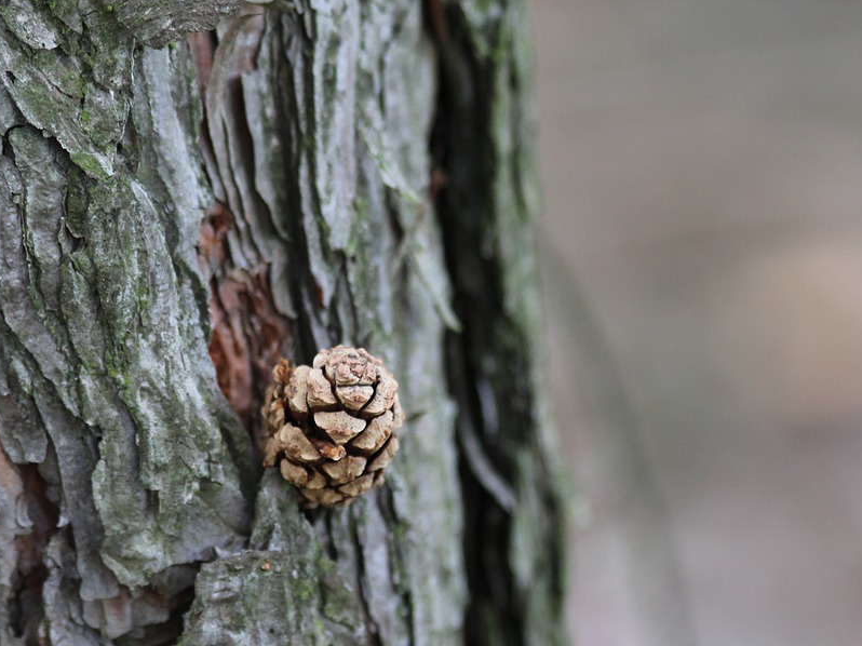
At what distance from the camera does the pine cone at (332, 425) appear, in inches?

11.4in from the camera.

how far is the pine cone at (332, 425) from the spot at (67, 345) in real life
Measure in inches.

2.4in

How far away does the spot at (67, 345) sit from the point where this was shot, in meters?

Looks like 0.288m.

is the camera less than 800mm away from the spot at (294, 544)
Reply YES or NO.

YES

